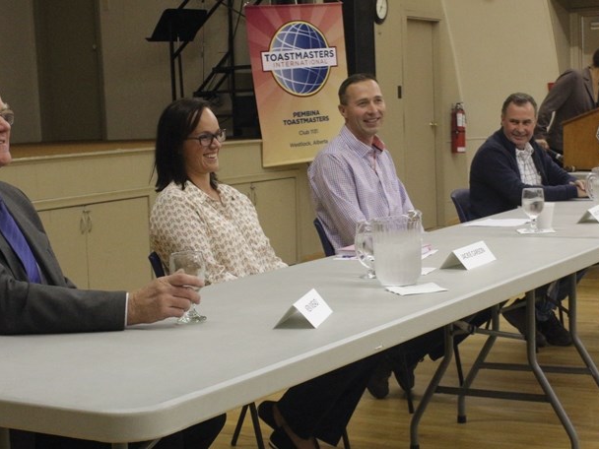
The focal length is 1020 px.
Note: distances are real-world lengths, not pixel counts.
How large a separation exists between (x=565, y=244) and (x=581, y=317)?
2.64 m

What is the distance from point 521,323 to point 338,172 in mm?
1132

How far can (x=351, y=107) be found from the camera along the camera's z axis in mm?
4451

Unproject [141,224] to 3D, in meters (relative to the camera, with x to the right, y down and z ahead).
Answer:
(-1.06, 0.00, 6.79)

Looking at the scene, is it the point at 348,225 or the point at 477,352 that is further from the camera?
the point at 477,352

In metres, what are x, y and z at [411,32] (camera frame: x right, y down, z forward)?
(1.10, -1.89, 10.07)

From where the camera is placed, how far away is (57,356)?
1.97 meters

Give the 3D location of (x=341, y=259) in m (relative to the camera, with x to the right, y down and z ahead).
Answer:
(0.14, 0.12, 3.35)

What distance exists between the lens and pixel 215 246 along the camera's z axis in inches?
131

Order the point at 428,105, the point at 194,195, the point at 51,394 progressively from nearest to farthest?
the point at 51,394 < the point at 194,195 < the point at 428,105

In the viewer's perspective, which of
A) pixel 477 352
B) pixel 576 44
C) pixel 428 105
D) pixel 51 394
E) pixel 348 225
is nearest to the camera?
pixel 51 394

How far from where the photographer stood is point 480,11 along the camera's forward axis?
11.2m

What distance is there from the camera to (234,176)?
7.64 meters

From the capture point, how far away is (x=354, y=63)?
28.7 ft

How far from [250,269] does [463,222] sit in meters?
1.68

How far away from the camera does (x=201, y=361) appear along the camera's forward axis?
1887mm

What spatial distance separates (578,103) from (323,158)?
135 inches

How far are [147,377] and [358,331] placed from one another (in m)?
0.53

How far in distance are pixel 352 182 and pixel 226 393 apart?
2.63 metres

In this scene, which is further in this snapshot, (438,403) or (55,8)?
(55,8)

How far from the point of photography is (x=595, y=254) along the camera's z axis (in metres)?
3.29

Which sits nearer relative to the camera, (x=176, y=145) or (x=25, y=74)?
(x=176, y=145)

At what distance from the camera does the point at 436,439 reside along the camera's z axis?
3.78m
